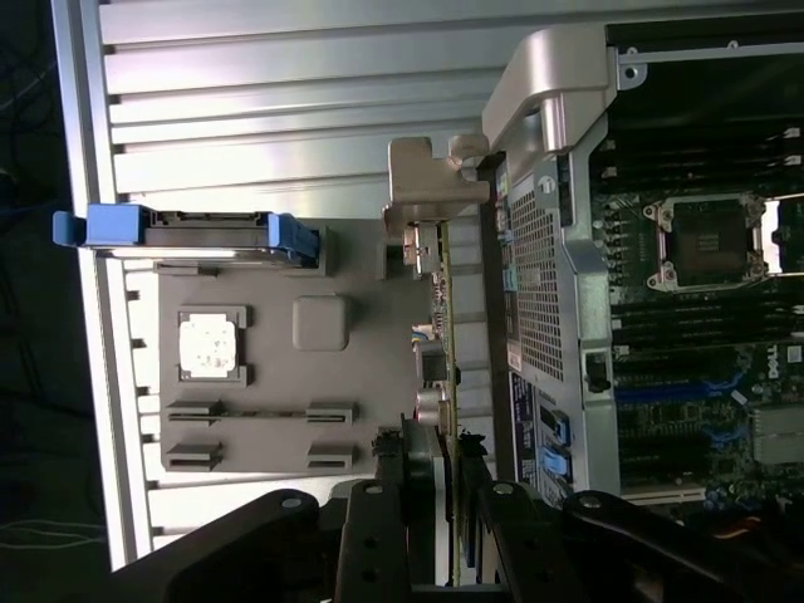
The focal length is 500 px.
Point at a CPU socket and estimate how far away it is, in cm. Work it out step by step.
Location: (707, 233)
Endpoints: (658, 245), (762, 240)
Apparent size = sqrt((762 - 658)^2 + (245 - 240)^2) = 104 px
True size: about 8.3 cm
Distance from the camera = focal length * true size / apparent size = 500 * 8.3 / 104 = 39.9 cm
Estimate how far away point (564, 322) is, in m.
0.260
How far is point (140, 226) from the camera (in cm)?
24.7
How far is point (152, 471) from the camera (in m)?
0.414
